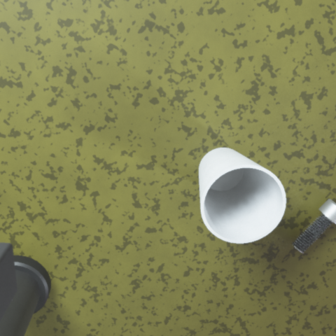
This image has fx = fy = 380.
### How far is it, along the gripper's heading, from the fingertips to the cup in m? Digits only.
0.346

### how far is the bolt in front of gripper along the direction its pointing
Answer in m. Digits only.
0.357

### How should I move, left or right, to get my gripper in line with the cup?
right

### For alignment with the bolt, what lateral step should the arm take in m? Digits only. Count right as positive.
0.212

